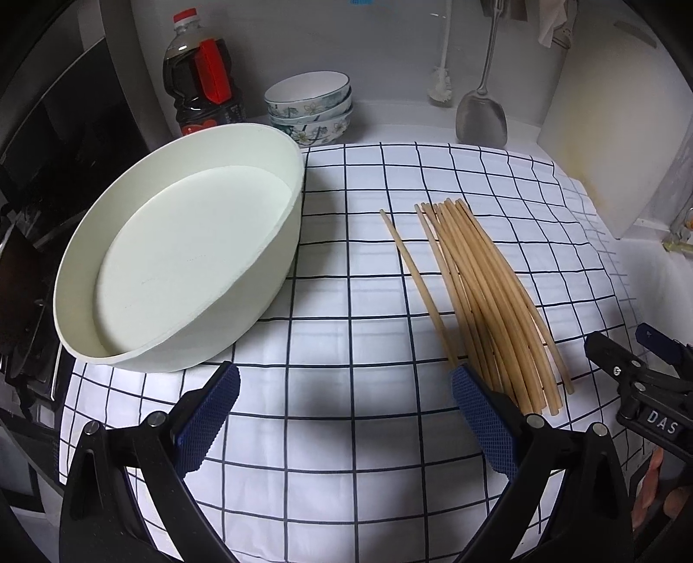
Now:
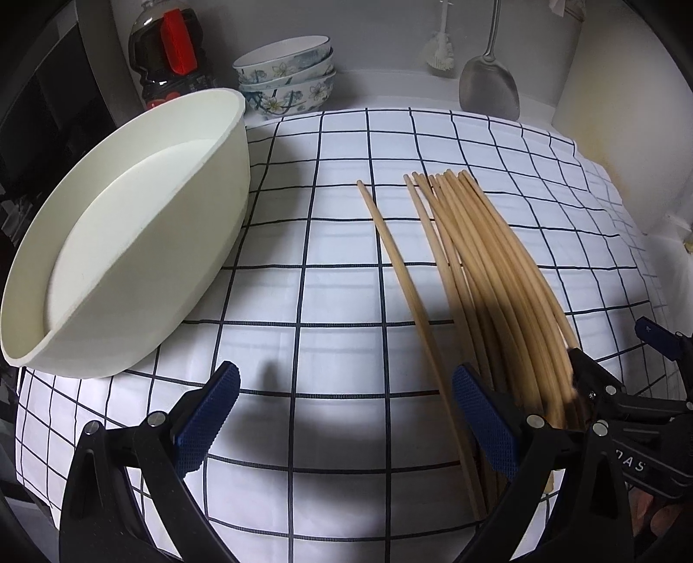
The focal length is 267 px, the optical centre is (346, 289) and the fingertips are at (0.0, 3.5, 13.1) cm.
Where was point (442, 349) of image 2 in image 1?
[452, 340]
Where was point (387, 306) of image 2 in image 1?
[410, 303]
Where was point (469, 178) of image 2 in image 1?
[464, 205]
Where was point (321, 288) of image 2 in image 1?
[363, 292]
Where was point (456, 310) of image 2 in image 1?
[458, 311]
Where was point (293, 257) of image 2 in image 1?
[339, 270]
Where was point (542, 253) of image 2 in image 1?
[519, 262]
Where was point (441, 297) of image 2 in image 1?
[446, 298]
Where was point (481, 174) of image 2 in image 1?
[474, 200]
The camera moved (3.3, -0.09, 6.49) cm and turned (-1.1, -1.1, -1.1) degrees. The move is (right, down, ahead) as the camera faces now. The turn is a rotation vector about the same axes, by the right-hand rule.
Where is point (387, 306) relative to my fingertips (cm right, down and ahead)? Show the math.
Match in image 1: (410, 303)
Lens distortion: small
Corrected for the turn = (410, 303) rotated by (1.1, 1.1, 1.1) degrees = (415, 299)
Disparity in x = 415 - 387 = 28 px
Pixels from centre = 415 - 346 = 69 px
Depth = (focal length · move right - pixels from centre · move ahead) / disparity = (267 · 3.3 - 69 · 6.49) / 28 = (881.1 - 447.81) / 28 = 433.29 / 28 = 15.5 cm
Right of the camera = (x - centre x) · depth / focal length = (387 - 346) · 15.5 / 267 = 2.4 cm
Down from the camera = (y - centre y) · depth / focal length = (306 - 289) · 15.5 / 267 = 1.0 cm
From the fingertips = (right, down, depth) - fingertips = (2.4, 1.0, 15.5) - (0.0, 3.5, 13.1) = (2.4, -2.5, 2.4) cm
If I closed now, would that point be between the fingertips? no
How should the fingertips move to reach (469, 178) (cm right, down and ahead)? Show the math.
Match in image 1: (464, 205)
Lens distortion: too large to triangulate
Estimated depth ≈ 19.3 cm
Right of the camera ≈ 10.3 cm
Down from the camera ≈ -9.3 cm
From the fingertips = (right, down, depth) - fingertips = (10.3, -9.3, 19.3) - (0.0, 3.5, 13.1) = (10.3, -12.8, 6.2) cm
If I closed now, would that point be between the fingertips? no
